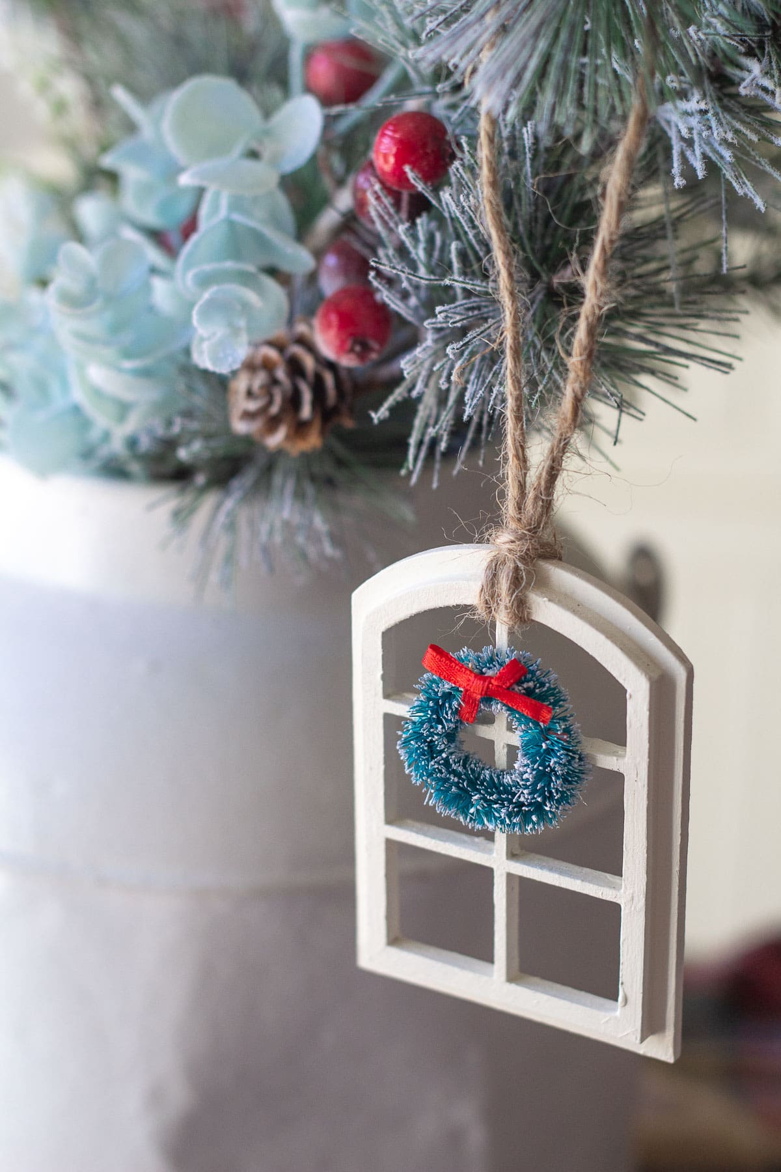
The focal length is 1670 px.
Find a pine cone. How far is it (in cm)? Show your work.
Pixel: (289, 392)
Endpoints: (261, 442), (310, 325)
Size in pixels = √((310 - 261)² + (442 - 325)²) = 127 px
Real size ≈ 2.9 cm
Distance from the camera = focal length × real size / size in pixels = 1670 × 2.9 / 127 = 38.1 cm
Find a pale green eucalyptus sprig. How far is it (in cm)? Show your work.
Pixel: (228, 203)
Endpoints: (200, 76), (240, 364)
Size in pixels = √((240 - 200)² + (364 - 76)²) = 291 px
Real size ≈ 6.3 cm
Distance from the camera = focal length × real size / size in pixels = 1670 × 6.3 / 291 = 36.2 cm
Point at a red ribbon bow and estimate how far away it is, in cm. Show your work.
Pixel: (485, 685)
Endpoints: (423, 660), (552, 713)
Size in pixels = √((552 - 423)² + (713 - 660)²) = 139 px
Real size ≈ 2.7 cm
Distance from the camera = focal length × real size / size in pixels = 1670 × 2.7 / 139 = 32.4 cm
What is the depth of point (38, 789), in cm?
42.4
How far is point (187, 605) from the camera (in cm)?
41.7
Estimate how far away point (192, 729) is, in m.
0.41
